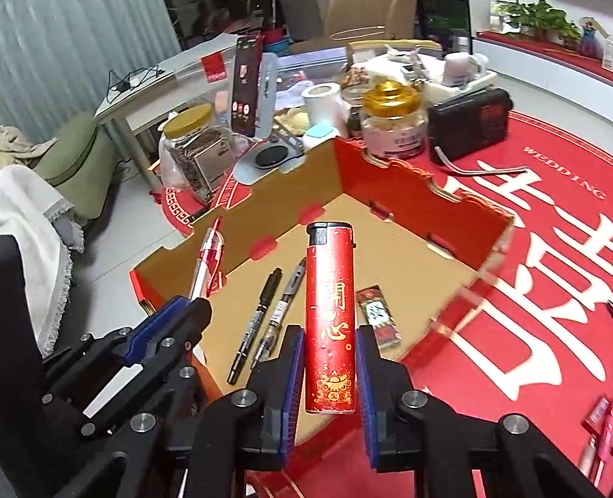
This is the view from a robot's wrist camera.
**Looking at this photo, what's the depth of the tall red cylindrical lighter at x=331, y=311 in inches? Reply in plain English.**
Roughly 4.9 inches from the viewpoint.

**Checking: how far is the spot at x=595, y=271 from my camera right now in inches? Reply in plain English.**
Roughly 10.4 inches from the viewpoint.

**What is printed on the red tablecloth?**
The red tablecloth has large white characters and the word "WEDDING" printed on it.

**Measure the straight-line distance from the spot at x=595, y=271 to the surface at x=337, y=246. Measure in inches. Reply in plain English.**
13.2 inches

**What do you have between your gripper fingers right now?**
I have a red lighter with a black top between my gripper fingers.

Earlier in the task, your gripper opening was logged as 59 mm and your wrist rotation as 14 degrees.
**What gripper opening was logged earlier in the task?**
The gripper opening was logged as 59 mm.

**What is the depth value of the surface at x=542, y=7 in inches? Reply in plain English.**
About 43.9 inches from the camera.

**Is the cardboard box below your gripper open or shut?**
Open at the top

